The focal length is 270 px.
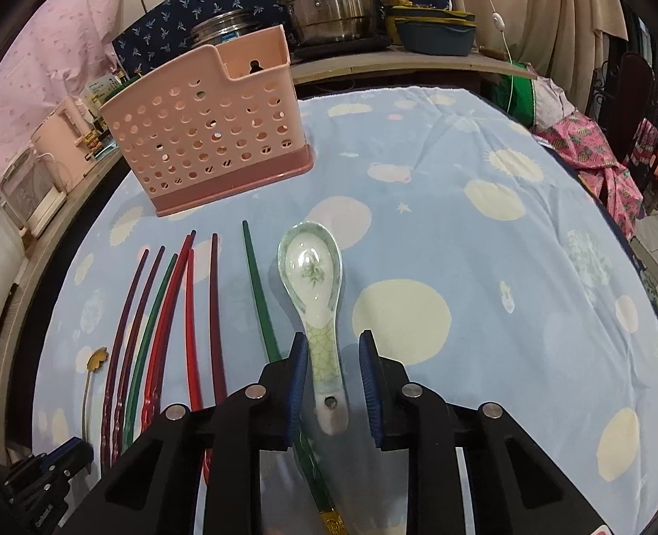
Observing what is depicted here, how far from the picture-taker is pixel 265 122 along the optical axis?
19.9 cm

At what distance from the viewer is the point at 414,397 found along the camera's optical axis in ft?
0.23

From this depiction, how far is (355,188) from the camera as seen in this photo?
0.666ft

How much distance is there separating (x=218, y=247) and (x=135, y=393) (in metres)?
0.13

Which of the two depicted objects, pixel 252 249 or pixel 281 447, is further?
pixel 252 249

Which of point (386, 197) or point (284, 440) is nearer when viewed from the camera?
point (284, 440)

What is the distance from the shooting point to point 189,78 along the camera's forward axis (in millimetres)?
150

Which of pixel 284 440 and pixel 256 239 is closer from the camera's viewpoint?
pixel 284 440

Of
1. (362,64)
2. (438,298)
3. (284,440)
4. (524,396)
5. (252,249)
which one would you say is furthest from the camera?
(362,64)

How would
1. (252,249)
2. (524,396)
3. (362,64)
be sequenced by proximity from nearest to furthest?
(524,396) → (252,249) → (362,64)

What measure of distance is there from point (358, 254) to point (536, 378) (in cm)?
12.8

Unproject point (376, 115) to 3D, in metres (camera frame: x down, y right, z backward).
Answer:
(-0.194, 0.059, -0.297)

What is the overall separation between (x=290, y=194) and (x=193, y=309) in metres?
0.12

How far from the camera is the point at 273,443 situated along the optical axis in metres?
0.06

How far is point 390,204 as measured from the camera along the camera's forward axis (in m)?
0.18

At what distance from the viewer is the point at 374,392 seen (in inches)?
3.03

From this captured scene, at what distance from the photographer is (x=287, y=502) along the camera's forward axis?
0.290 feet

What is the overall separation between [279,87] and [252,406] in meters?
0.22

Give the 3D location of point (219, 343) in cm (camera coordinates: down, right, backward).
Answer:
(4.5, -6.6, -14.7)

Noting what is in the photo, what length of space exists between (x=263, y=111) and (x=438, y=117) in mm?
217

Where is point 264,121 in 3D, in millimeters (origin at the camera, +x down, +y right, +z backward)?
(-124, -55, -199)

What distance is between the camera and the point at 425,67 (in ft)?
1.42

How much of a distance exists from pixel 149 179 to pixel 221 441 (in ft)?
0.88
